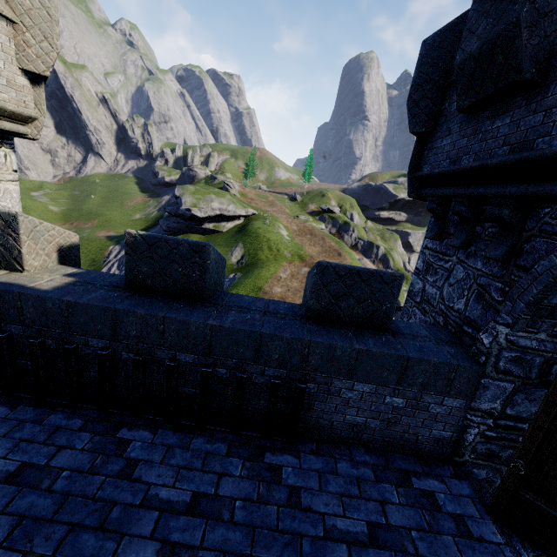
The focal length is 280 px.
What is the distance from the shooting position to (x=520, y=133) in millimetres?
3500

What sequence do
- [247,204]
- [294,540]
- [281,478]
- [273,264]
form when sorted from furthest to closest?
1. [247,204]
2. [273,264]
3. [281,478]
4. [294,540]

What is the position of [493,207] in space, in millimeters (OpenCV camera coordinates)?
(3044, -1002, 3936)

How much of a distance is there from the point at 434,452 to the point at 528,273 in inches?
117

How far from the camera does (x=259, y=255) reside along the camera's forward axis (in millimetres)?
38281

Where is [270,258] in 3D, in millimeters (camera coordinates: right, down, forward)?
(-1121, -2772, 37750)

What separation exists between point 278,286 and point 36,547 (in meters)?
29.1

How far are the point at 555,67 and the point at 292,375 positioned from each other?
4.88m

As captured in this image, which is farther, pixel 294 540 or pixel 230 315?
pixel 230 315

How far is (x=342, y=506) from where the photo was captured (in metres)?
3.47

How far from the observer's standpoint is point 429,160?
5.85 m

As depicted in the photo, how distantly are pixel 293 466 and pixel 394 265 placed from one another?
160 ft

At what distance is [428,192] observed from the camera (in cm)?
579

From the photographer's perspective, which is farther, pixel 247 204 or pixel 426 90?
pixel 247 204

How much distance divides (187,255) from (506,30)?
196 inches

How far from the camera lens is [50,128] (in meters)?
73.7

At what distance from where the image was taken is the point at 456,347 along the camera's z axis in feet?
14.3

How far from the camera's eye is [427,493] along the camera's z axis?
12.5 ft

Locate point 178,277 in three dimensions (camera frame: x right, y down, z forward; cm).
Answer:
(-158, -2, 443)

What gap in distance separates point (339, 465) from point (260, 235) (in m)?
37.7

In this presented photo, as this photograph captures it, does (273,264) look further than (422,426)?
Yes

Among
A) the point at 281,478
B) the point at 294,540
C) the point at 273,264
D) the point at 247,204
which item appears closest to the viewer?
the point at 294,540

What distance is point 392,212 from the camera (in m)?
69.2
